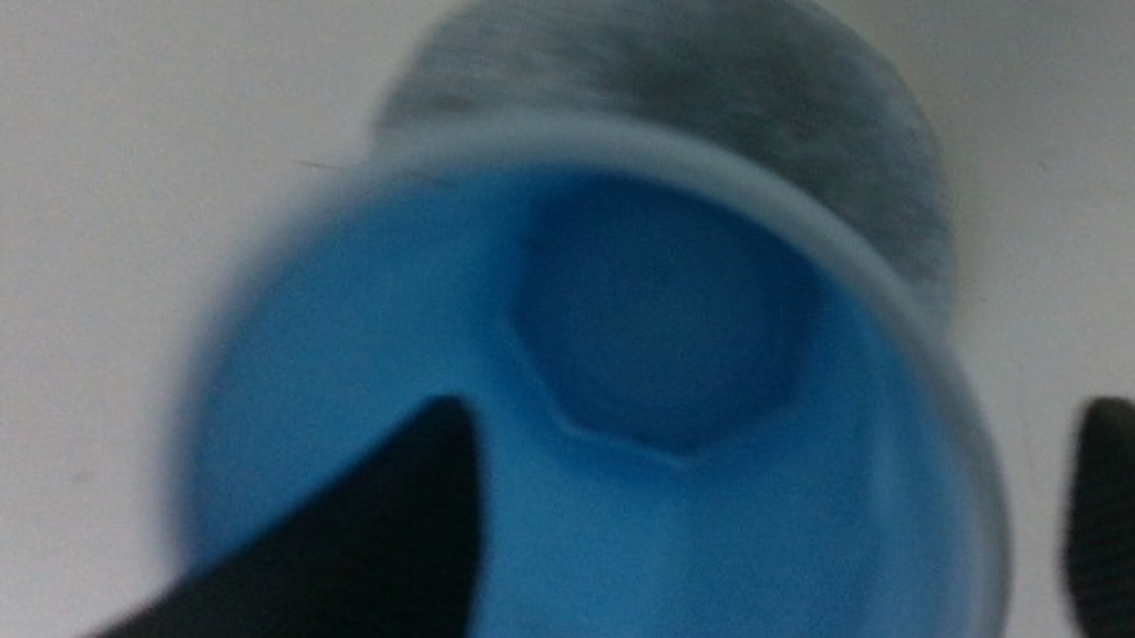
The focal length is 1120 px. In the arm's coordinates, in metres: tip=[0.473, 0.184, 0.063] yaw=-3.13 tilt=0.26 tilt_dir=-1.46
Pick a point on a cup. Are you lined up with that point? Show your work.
Cup: at (659, 341)
Spot straight below the gripper: (755, 385)
Gap right in the image ≈ -0.014 m
Gap up in the image ≈ 0.007 m
Image right, in the arm's axes = (cos(yaw), sin(yaw)) = (cos(-3.13), sin(-3.13)) = (-1.000, -0.012)
Image up, in the arm's axes = (-sin(yaw), cos(yaw)) = (0.012, -1.000)
Move = gap right · image right + gap up · image up = -0.014 · (-1.000, -0.012) + 0.007 · (0.012, -1.000) = (0.014, -0.007) m
Goal = tip + move = (0.473, 0.184) + (0.014, -0.007) = (0.487, 0.177) m
Length of the move = √(0.014² + (-0.007)²) = 0.016 m
Lined up (within 0.02 m)? 0.016 < 0.02, so yes
